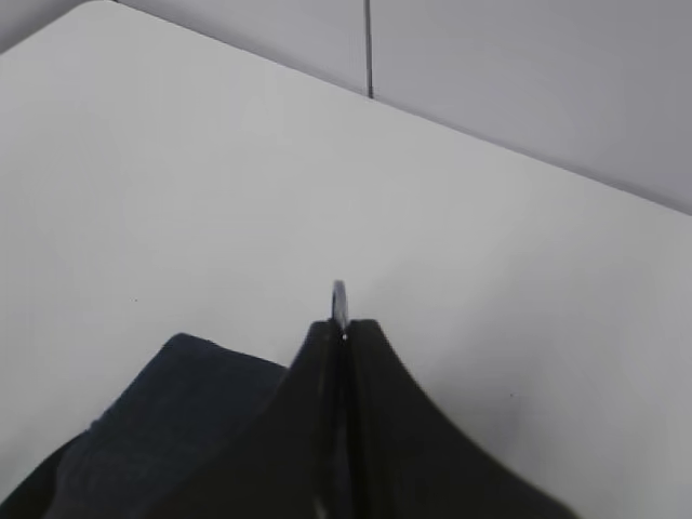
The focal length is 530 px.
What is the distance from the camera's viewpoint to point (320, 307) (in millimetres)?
375

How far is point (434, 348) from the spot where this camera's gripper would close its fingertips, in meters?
0.241

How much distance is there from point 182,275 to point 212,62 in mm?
269

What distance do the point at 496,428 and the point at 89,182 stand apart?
0.391m

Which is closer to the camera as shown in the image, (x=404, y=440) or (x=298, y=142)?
(x=404, y=440)

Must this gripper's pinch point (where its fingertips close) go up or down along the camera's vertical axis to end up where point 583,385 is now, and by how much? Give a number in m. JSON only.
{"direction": "down", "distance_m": 0.064}

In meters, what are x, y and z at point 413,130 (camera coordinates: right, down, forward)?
(0.058, -0.098, 0.475)

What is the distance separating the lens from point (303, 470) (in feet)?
0.214

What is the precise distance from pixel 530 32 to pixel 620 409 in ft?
0.833

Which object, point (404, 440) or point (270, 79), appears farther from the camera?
point (270, 79)

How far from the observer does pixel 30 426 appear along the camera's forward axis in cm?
34.5

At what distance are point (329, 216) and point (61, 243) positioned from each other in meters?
0.219

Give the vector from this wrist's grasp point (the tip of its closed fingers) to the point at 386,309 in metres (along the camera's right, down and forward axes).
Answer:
(0.028, 0.024, 0.249)

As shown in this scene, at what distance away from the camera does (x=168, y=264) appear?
412 mm

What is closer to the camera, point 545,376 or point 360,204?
point 545,376

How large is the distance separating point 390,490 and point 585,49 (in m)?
0.371

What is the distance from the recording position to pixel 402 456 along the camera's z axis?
6.9 cm

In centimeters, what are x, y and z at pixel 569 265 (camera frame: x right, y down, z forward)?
(15.7, 1.8, 37.8)

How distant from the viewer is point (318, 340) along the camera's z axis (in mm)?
104

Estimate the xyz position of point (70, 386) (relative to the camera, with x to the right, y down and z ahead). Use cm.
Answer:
(-18.6, 9.9, 35.9)

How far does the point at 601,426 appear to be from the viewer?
0.313 m

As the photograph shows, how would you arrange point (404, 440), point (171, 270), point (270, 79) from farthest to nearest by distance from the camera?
1. point (270, 79)
2. point (171, 270)
3. point (404, 440)

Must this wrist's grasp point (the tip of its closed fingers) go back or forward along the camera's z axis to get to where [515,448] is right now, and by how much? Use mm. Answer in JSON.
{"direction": "forward", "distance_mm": 189}

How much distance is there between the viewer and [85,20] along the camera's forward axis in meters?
0.637

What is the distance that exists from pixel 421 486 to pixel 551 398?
295 millimetres

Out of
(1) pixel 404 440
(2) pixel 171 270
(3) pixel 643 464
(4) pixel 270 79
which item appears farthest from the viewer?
(4) pixel 270 79

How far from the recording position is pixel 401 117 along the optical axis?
487 mm
